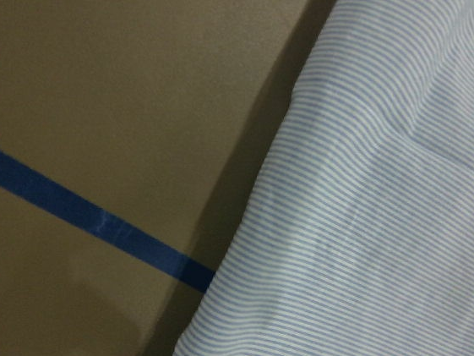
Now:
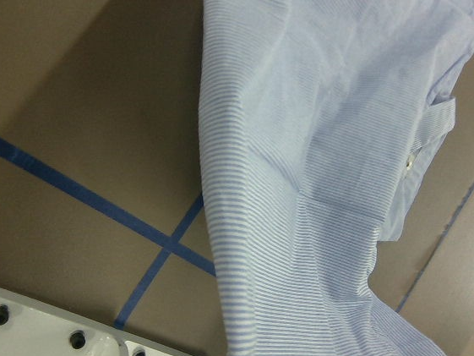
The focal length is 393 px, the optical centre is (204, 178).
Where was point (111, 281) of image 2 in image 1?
out of view
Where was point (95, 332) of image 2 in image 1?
out of view
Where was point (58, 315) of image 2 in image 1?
out of view
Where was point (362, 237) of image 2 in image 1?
out of view
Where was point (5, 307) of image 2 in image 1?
out of view
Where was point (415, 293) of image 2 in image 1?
out of view
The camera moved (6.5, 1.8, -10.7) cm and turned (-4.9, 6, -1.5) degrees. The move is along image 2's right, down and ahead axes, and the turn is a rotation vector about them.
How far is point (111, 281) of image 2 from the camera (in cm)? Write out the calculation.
In image 1: out of view, so can't triangulate
Estimated depth ≈ 29.2 cm
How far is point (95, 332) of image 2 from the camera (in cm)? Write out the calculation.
In image 1: out of view, so can't triangulate
Estimated depth ≈ 27.7 cm
